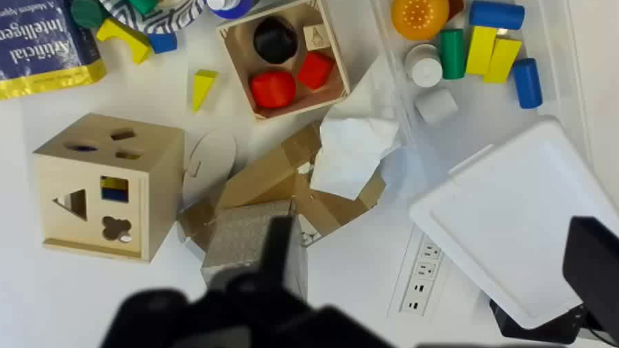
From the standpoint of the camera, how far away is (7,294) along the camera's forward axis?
903mm

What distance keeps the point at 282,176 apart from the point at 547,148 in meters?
0.34

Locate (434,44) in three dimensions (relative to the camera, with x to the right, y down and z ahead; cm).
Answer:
(16.7, -17.2, 66.4)

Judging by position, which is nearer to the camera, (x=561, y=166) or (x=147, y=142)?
(x=561, y=166)

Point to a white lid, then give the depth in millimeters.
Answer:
(515, 225), 637 millimeters

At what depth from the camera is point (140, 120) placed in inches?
28.96

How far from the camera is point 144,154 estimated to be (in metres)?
0.65

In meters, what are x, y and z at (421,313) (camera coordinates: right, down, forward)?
(0.197, 0.246, 0.874)

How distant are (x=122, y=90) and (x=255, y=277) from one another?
26.23 inches

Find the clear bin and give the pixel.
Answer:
[567,68]

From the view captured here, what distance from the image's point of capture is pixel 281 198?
702 millimetres

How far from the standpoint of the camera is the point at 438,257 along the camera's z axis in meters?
0.82

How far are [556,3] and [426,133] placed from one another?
234 millimetres

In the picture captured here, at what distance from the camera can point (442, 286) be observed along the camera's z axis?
84.4cm

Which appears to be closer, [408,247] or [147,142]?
[147,142]

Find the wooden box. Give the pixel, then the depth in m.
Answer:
(303, 106), 0.670 m

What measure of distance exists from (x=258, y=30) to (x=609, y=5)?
1.465 ft

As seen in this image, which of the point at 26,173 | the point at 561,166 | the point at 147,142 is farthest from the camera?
the point at 26,173

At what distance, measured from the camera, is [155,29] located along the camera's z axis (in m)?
0.63

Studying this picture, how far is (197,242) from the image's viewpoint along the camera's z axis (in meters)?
0.72
